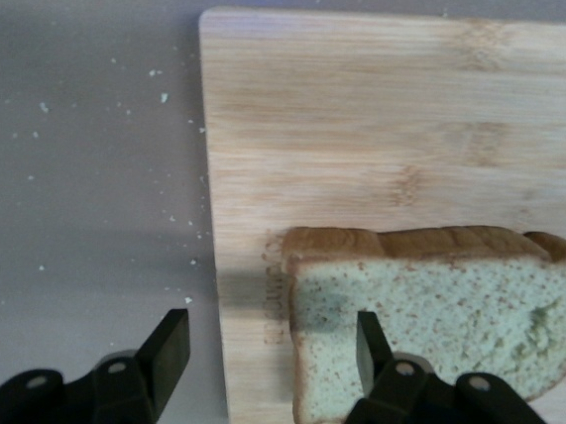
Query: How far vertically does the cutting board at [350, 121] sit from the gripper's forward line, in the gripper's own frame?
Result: 0.086 metres up.
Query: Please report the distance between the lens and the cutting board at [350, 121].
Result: 0.144 metres.
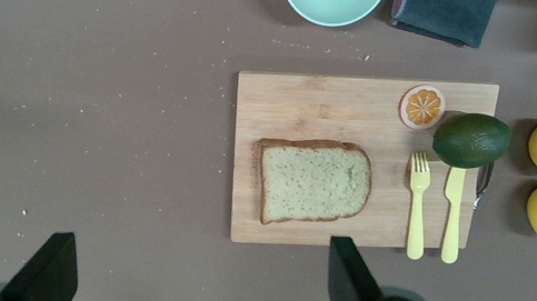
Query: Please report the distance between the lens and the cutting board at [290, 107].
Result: 0.541 metres.
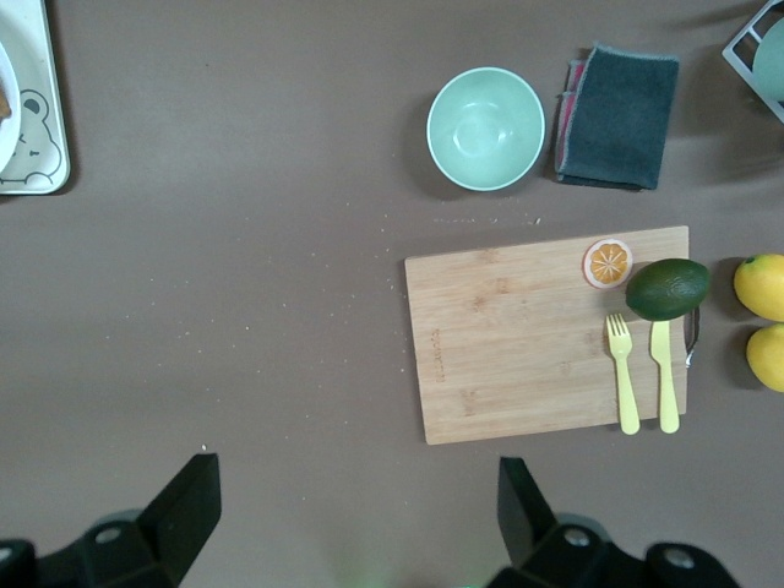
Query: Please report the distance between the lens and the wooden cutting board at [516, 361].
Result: 0.570 metres.
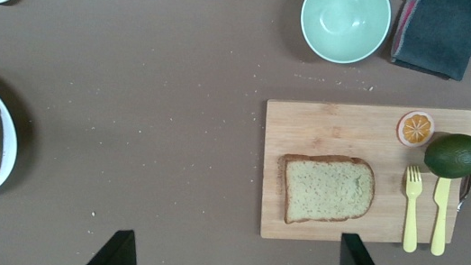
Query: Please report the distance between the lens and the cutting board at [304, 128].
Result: 0.541 metres.
